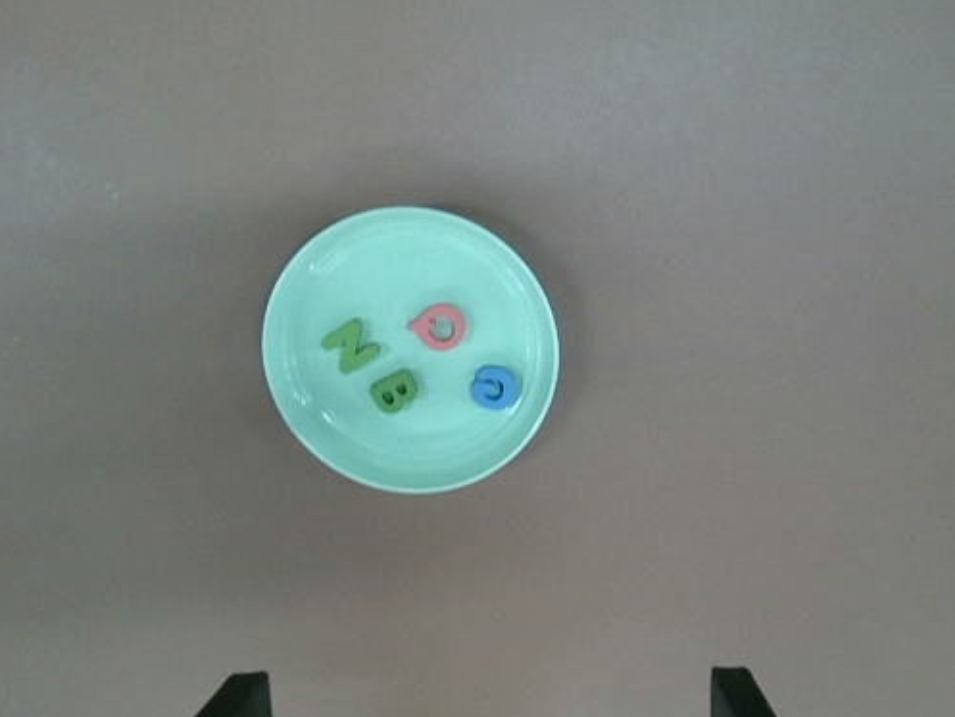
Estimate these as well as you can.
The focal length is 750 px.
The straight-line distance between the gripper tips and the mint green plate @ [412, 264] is 38.0 cm.
